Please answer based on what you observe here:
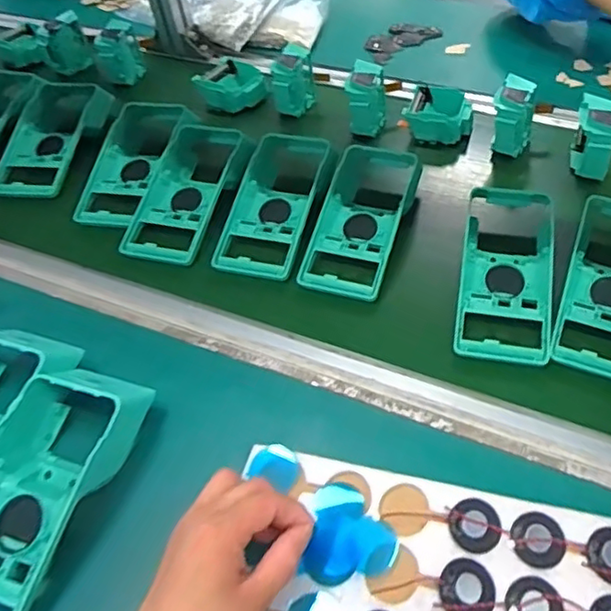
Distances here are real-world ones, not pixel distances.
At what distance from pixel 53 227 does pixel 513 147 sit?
0.536 meters

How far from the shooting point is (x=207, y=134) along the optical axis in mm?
725

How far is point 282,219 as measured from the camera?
25.14 inches

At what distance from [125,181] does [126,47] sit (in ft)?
0.921

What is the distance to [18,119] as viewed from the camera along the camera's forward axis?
0.785m

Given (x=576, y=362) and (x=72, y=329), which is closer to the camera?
(x=576, y=362)

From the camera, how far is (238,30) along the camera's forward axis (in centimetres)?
88.9

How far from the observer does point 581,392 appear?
48.2 cm

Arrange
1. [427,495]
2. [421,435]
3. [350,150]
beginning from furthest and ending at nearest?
[350,150] > [421,435] > [427,495]

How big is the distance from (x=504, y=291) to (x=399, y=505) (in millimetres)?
212

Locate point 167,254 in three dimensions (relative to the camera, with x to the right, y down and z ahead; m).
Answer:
(-0.139, -0.056, 0.642)

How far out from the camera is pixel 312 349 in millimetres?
541

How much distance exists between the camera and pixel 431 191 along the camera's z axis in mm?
655

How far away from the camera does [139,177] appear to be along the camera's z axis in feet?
2.382

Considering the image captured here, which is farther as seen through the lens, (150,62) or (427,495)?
(150,62)

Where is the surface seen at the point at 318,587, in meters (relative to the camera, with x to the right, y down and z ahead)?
(0.011, 0.173, 0.409)

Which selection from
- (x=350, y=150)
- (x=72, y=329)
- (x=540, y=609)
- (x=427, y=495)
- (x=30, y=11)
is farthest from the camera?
(x=30, y=11)

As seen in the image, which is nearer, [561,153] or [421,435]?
[421,435]

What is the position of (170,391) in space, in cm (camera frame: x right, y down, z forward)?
(-10.8, 6.6, 52.8)

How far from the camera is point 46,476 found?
0.497m

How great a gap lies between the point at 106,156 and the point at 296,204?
0.252m

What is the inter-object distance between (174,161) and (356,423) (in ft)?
1.226

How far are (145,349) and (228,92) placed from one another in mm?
395
